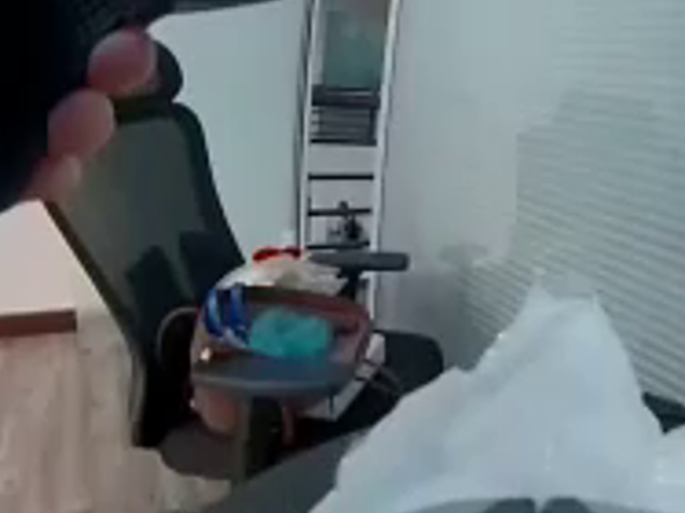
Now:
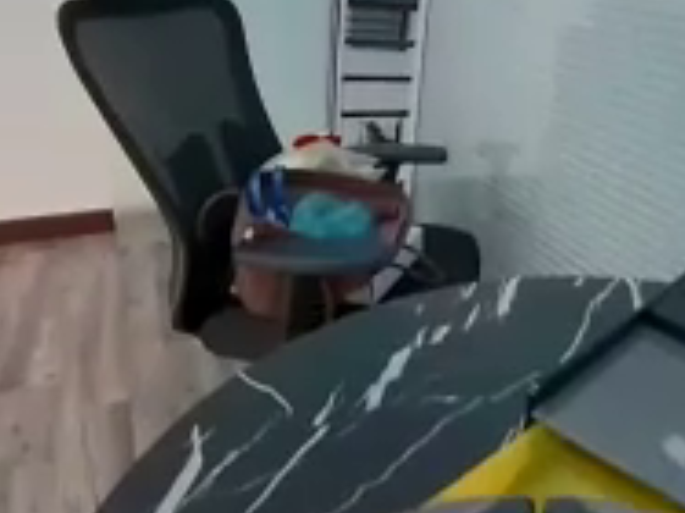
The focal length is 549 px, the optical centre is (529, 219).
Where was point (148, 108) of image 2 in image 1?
[106, 221]
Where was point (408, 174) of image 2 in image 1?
[370, 281]
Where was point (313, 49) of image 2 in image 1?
[276, 151]
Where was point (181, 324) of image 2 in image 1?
[140, 438]
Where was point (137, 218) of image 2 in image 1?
[98, 319]
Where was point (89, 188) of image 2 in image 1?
[50, 290]
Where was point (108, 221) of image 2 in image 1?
[69, 321]
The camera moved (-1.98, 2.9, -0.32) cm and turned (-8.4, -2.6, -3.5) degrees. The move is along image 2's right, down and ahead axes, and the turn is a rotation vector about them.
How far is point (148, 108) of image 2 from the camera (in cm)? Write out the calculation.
In image 1: (106, 221)
Lens distortion: too large to triangulate
Depth ≈ 82.7 cm
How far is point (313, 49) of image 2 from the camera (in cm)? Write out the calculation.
In image 1: (276, 151)
Lens distortion: too large to triangulate
Depth ≈ 209.8 cm
